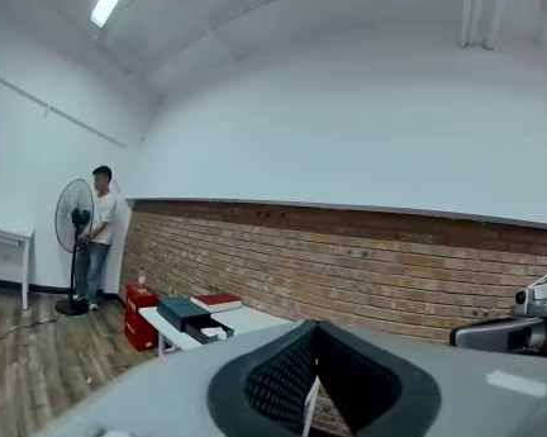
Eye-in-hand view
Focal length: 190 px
Where in the image can you see any box? If something is missing from the image, reply "absent".
Answer: x=210, y=331
